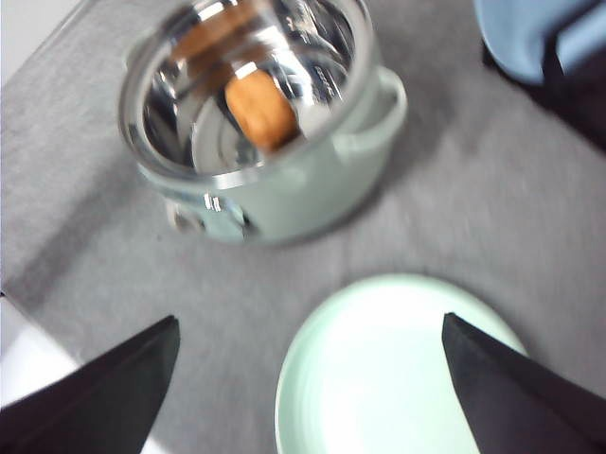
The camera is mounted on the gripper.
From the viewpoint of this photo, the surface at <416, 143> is 0.445 metres away.
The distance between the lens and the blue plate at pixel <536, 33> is 0.394 metres.
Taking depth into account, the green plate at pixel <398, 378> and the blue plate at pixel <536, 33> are 0.333 metres apart.
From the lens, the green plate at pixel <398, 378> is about 0.348 metres away.
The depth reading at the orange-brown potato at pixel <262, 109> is 0.396 metres.
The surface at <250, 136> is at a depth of 0.411 metres.
